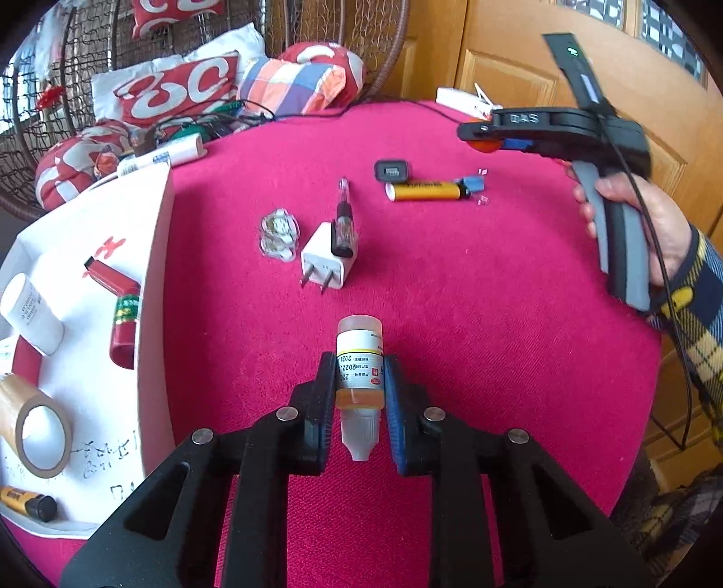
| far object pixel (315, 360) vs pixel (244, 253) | pixel (244, 253) |
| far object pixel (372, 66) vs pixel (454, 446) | pixel (372, 66) |
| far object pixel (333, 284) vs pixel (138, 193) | pixel (138, 193) |
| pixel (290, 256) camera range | 18.4 cm |
